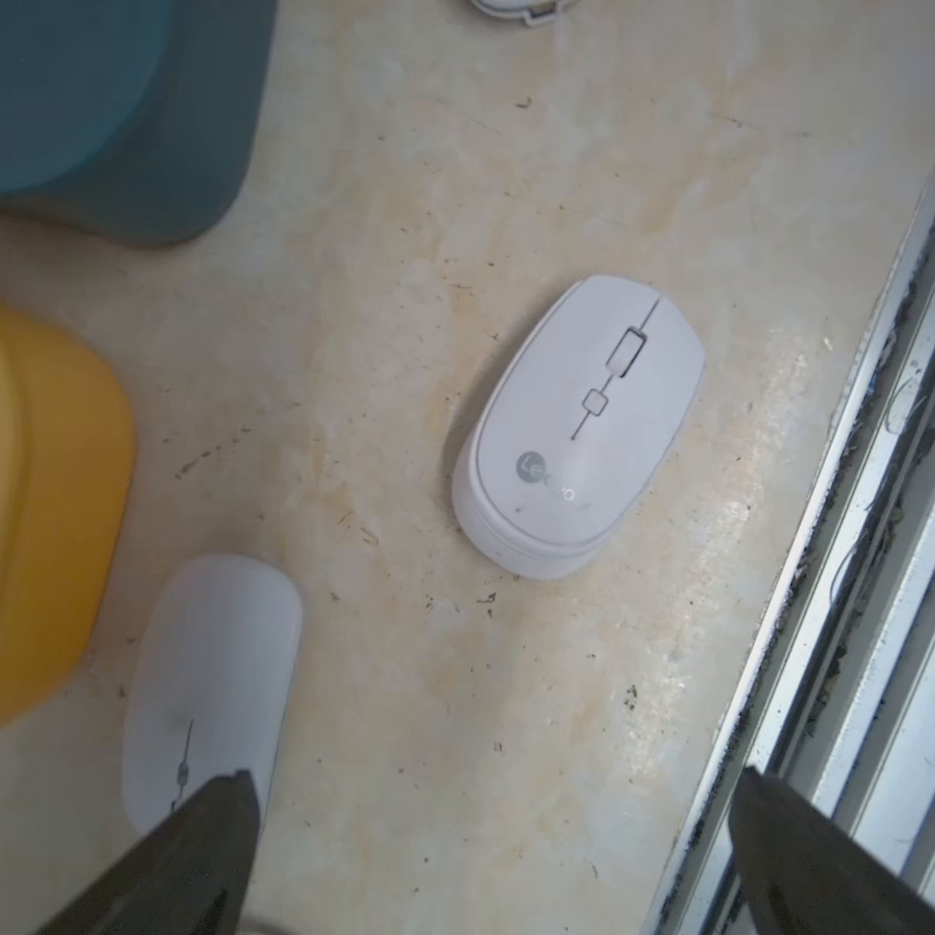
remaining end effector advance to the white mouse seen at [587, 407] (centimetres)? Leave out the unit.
9.6

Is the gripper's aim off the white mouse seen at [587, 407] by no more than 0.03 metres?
Nope

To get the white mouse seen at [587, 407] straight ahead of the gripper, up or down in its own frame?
up

